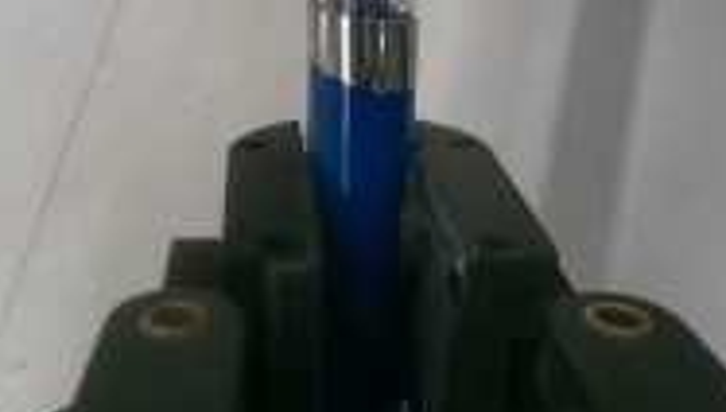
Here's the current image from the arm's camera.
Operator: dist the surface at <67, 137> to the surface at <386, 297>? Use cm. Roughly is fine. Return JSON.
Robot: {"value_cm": 11}
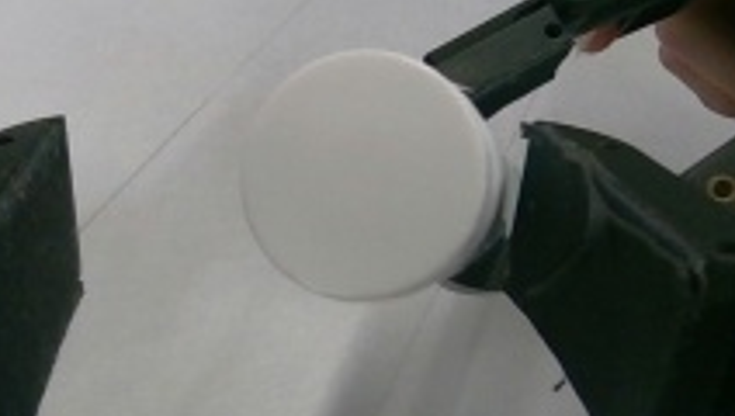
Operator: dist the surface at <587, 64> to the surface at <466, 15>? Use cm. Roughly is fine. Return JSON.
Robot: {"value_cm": 5}
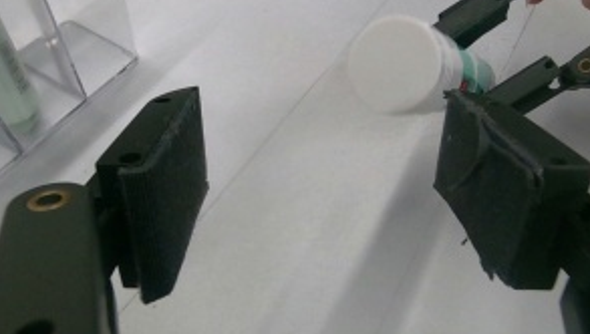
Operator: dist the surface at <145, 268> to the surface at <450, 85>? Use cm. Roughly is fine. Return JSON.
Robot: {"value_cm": 12}
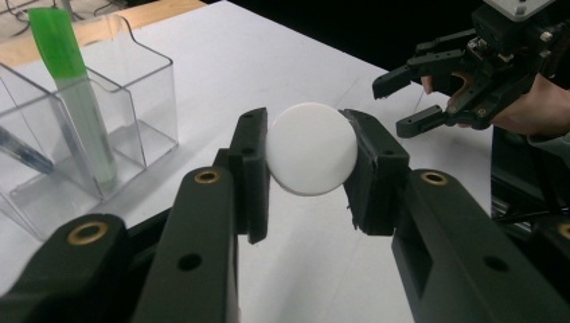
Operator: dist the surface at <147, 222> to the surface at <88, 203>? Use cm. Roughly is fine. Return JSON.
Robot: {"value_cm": 17}
